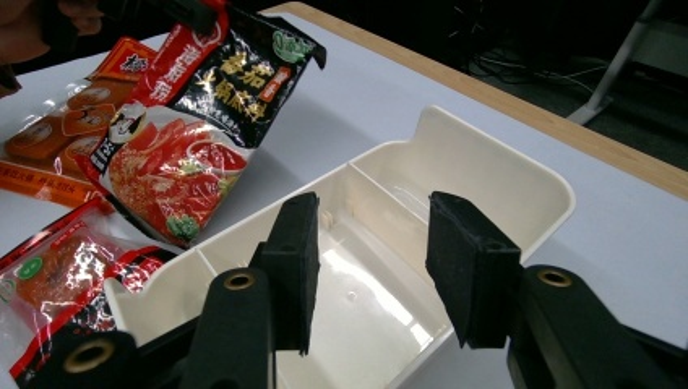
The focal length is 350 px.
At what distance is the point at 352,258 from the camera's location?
276 mm

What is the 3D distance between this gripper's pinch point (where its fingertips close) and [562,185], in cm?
15.2

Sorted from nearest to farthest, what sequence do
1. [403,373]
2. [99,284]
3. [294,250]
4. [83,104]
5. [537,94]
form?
1. [294,250]
2. [403,373]
3. [99,284]
4. [83,104]
5. [537,94]

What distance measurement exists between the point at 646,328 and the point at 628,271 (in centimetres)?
4.5

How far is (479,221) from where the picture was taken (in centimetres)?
8.2

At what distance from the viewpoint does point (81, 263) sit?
9.97 inches

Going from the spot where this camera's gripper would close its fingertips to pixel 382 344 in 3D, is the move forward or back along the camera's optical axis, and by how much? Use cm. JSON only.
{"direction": "forward", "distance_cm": 11.8}

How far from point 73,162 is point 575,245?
455 millimetres

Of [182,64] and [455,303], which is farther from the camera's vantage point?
[182,64]

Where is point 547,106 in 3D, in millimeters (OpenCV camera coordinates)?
(915, -396, 1573)

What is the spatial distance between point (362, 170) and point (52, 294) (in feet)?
0.780

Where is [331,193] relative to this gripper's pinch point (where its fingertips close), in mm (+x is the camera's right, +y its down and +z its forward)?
(-18, -7, 166)

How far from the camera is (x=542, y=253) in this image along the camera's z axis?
28.3 cm

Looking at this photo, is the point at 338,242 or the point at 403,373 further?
the point at 338,242

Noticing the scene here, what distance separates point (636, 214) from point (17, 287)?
0.494 metres

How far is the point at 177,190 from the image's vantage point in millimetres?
269

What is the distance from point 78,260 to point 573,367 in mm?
306

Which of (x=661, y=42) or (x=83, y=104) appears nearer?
(x=83, y=104)

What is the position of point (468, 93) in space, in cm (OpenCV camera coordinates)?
(16.7, -13.6, 47.2)

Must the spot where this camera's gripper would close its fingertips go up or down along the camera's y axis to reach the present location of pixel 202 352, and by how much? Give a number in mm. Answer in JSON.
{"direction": "down", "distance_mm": 17}

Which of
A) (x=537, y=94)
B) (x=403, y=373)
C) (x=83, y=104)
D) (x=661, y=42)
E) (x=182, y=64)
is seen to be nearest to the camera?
(x=403, y=373)

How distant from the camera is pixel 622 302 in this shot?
0.255m

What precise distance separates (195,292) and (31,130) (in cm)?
28.5

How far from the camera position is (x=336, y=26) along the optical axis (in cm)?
60.4

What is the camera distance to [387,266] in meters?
0.270

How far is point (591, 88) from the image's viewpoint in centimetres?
164.7

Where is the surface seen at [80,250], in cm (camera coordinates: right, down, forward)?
(-19.5, 4.2, 25.9)
